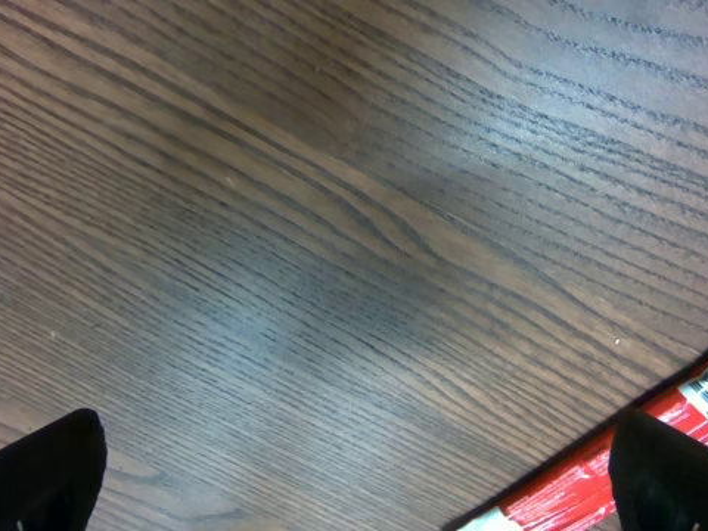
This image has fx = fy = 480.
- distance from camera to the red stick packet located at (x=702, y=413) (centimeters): 17.0
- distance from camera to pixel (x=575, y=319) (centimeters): 17.2
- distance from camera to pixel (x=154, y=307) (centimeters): 18.3
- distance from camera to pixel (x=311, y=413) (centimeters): 19.5
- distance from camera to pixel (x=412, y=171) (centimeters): 15.8
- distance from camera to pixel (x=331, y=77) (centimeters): 14.9
